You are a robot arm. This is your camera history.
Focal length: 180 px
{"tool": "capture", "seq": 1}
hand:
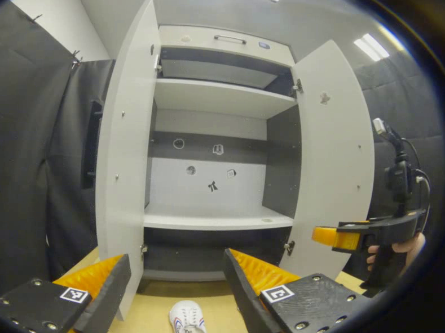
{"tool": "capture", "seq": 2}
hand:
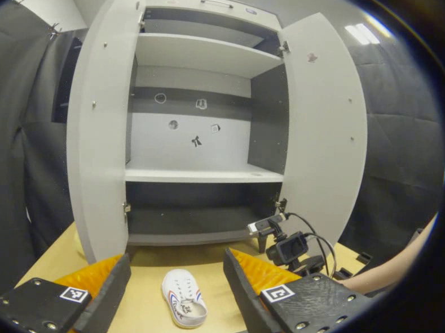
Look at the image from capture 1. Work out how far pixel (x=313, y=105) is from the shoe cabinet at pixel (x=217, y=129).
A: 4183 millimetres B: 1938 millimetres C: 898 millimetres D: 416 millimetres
D
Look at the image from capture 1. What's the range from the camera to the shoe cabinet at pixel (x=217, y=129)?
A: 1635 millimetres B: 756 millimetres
B
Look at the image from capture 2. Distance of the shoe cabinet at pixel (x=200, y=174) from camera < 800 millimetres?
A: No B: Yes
B
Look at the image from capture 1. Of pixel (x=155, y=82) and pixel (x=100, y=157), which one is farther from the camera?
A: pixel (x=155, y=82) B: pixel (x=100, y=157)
A
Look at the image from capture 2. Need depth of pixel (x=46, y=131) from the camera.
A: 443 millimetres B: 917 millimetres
A
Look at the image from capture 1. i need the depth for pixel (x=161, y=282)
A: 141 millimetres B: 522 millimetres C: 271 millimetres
B
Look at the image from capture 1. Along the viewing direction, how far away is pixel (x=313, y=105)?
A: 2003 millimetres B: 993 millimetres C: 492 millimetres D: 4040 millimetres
C
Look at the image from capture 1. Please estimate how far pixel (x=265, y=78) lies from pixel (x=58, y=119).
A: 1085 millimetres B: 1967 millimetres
A
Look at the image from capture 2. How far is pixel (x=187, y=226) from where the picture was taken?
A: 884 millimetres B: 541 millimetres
B
